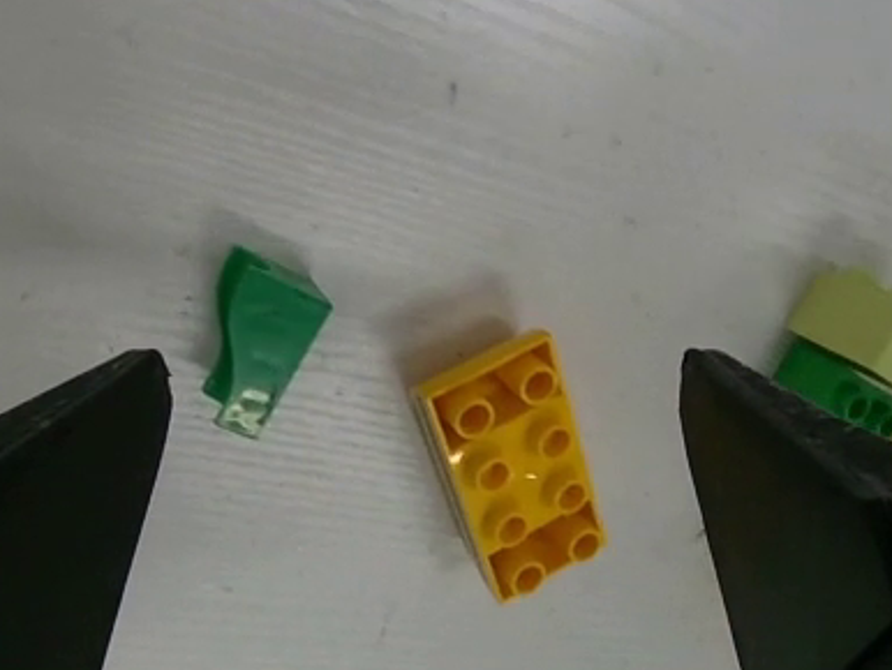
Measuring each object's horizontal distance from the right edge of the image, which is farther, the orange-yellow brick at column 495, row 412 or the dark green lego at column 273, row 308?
The dark green lego.
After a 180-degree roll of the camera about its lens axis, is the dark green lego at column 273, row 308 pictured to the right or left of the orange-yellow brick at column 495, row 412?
Right.
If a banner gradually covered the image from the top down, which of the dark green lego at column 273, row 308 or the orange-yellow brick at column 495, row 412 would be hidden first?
The dark green lego.
